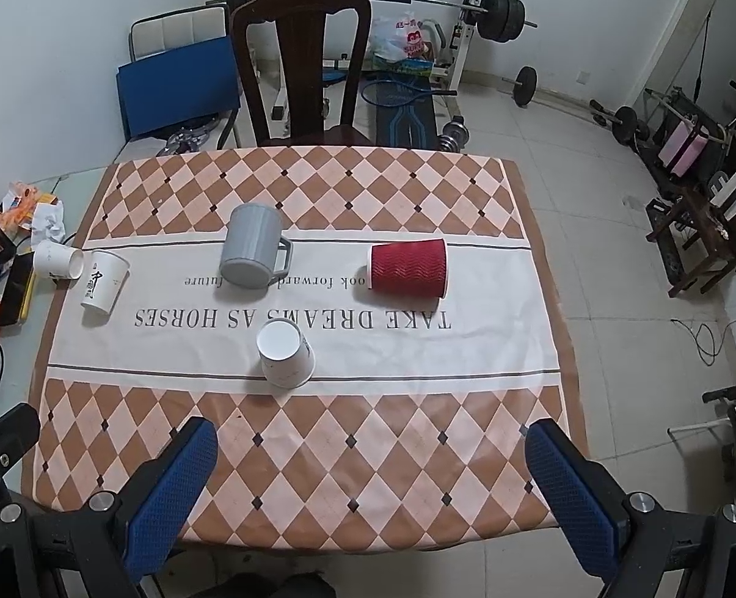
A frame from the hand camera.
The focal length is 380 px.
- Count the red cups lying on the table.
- Just one
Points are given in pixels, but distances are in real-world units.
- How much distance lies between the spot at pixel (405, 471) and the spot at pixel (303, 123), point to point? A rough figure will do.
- 111 centimeters
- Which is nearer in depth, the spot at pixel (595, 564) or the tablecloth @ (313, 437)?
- The spot at pixel (595, 564)
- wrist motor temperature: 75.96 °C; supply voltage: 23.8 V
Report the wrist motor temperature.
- The wrist motor temperature is 75.96 °C.
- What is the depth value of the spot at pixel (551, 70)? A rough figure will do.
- 206 centimeters
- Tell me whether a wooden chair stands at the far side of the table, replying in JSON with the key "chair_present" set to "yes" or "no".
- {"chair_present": "yes"}
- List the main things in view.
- There are several cups, a grey mug, a table with a patterned cloth, chairs, weights, a racket and two blue-padded gripper fingers.
